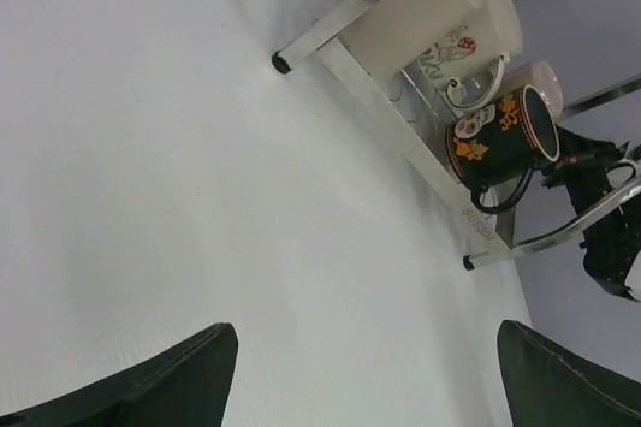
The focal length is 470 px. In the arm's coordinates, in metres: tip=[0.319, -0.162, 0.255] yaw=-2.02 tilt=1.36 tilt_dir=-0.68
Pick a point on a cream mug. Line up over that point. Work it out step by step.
Cream mug: pixel (452, 27)
Where the gripper would land: (104, 401)
Offset right in the picture ≈ 0.208 m
Offset up in the picture ≈ 0.382 m
Picture right, in the arm's axes = (cos(yaw), sin(yaw)) = (cos(-2.02), sin(-2.02)) = (-0.434, -0.901)
Picture up, in the arm's axes = (-sin(yaw), cos(yaw)) = (0.901, -0.434)
Move = offset right · picture right + offset up · picture up = 0.208 · (-0.434, -0.901) + 0.382 · (0.901, -0.434) = (0.254, -0.353) m
New position = tip + move = (0.319, -0.162) + (0.254, -0.353) = (0.573, -0.515) m
Distance to move = √(0.254² + (-0.353)²) = 0.435 m
Lined up to begin with (within 0.02 m)? 0.435 ≥ 0.02, so no
